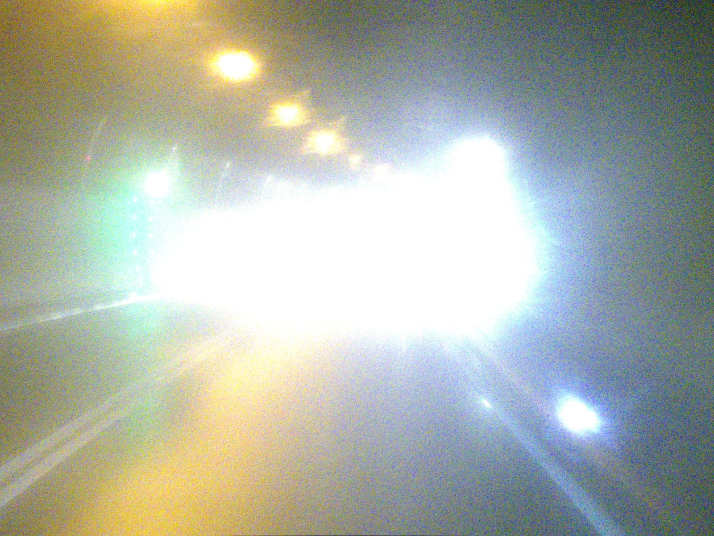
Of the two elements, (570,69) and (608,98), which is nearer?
(608,98)

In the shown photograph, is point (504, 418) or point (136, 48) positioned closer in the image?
point (504, 418)

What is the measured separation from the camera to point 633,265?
1797 centimetres

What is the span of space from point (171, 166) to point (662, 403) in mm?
34149

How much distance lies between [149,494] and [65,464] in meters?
1.33

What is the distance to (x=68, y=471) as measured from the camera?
32.6 feet

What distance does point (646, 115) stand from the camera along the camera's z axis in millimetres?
16885

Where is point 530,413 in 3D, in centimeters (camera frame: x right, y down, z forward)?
(152, 127, 1349)

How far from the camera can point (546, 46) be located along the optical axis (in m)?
23.6

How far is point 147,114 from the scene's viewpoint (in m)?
39.6

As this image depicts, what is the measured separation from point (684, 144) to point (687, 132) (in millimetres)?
429

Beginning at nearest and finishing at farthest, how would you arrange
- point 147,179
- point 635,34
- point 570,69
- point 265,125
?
point 635,34 < point 570,69 < point 147,179 < point 265,125

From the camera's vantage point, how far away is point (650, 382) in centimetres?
1493

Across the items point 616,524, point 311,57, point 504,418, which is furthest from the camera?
point 311,57

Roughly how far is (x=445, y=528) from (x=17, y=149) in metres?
23.5

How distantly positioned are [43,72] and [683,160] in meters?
17.2

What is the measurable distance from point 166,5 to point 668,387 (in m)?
11.5

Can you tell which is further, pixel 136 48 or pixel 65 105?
pixel 65 105

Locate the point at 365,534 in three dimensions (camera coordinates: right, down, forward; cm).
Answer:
(4, 137, 790)

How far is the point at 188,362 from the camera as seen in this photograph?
18.8 meters

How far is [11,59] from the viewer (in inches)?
1066

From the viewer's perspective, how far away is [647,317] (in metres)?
16.7

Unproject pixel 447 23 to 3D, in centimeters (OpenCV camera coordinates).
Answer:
(150, -400, 2520)
